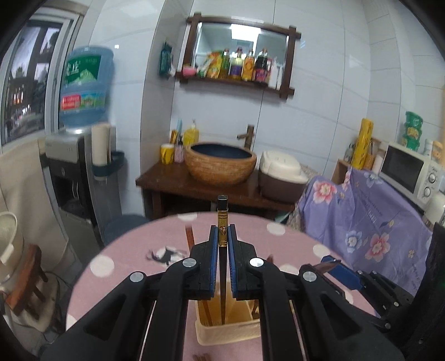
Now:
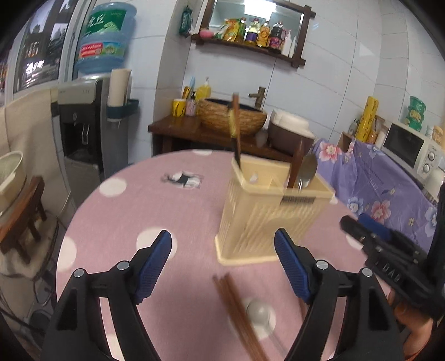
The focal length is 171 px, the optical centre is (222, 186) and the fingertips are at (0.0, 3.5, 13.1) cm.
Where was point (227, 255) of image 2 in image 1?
[205, 339]
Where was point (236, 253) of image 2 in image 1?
[214, 338]
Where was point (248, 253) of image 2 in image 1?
[226, 338]
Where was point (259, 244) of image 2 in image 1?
[236, 332]
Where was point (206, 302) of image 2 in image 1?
out of view
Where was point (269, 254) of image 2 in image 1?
[246, 336]
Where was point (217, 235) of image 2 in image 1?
[196, 322]
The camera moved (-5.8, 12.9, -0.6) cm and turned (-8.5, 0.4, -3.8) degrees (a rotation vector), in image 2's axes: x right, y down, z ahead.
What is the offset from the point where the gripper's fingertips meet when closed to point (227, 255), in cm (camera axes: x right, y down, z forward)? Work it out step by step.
In image 1: (205, 339)
Lens distortion: too large to triangulate
Estimated depth ≈ 24.7 cm
Right of the camera ≈ 0.6 cm
Down from the camera ≈ 10.5 cm
Offset = (right, down, depth) - fingertips = (0.6, 10.5, 24.7) - (0.0, 3.5, 13.1) = (0.6, 7.0, 11.6) cm
Would closing now pinch that exact spot? no
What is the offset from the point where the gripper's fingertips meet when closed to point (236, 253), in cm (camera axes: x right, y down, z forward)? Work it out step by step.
In image 1: (214, 338)
Lens distortion: too large to triangulate
Estimated depth ≈ 24.6 cm
Right of the camera ≈ 2.1 cm
Down from the camera ≈ 10.3 cm
Offset = (right, down, depth) - fingertips = (2.1, 10.3, 24.6) - (0.0, 3.5, 13.1) = (2.1, 6.8, 11.5) cm
Would closing now pinch that exact spot? no
